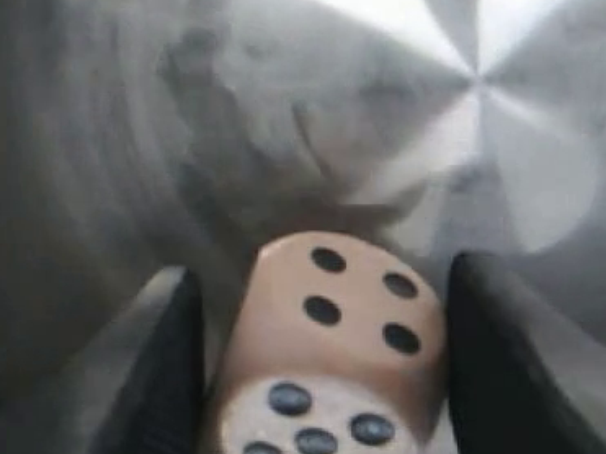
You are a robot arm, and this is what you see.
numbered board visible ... NO
d(point (365,239), the die at pixel (330,386)) ... 5.0 cm
